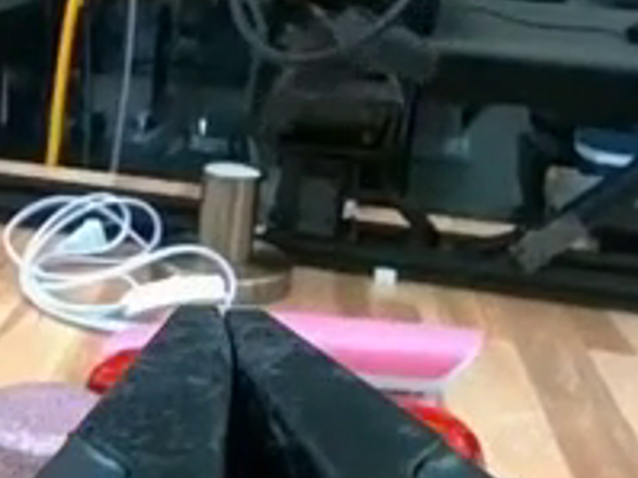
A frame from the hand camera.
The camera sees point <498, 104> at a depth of 120 centimetres.
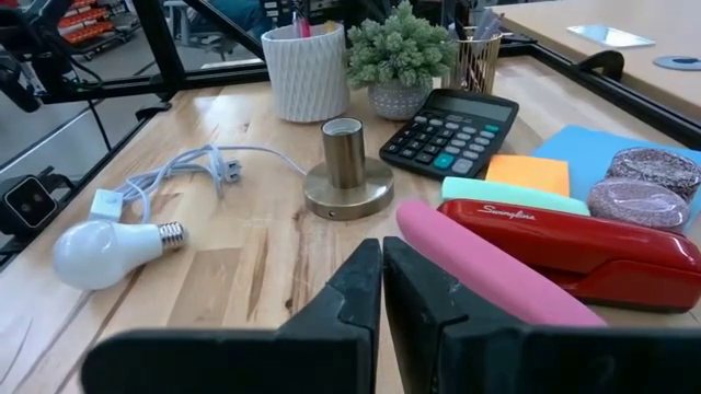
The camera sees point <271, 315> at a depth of 27 centimetres.
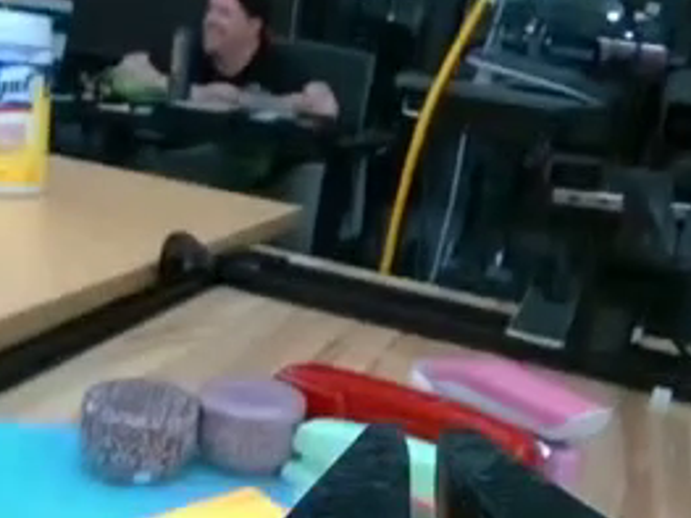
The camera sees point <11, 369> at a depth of 54 centimetres.
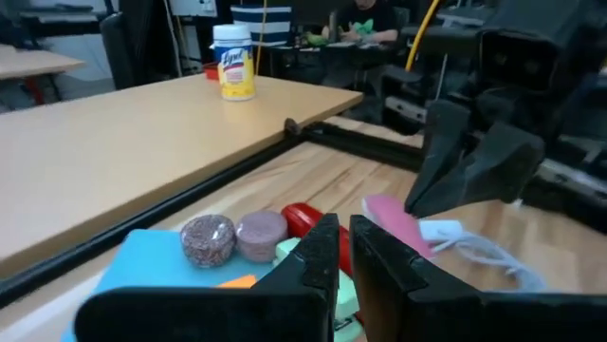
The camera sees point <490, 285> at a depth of 34 centimetres.
